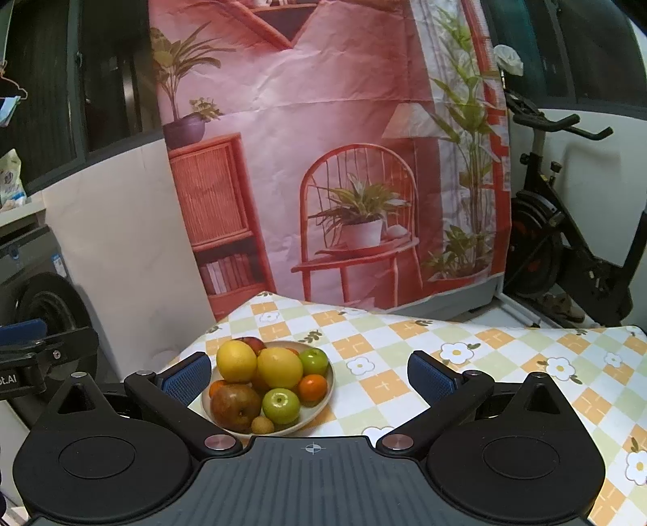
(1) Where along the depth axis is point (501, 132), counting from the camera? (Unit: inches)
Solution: about 36.5in
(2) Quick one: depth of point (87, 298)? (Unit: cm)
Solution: about 106.6cm
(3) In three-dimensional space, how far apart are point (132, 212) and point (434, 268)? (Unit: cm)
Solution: about 119.2cm
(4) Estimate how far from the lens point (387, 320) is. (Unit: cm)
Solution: about 55.3cm
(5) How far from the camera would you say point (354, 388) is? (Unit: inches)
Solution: about 16.0in
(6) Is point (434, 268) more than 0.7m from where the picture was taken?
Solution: yes
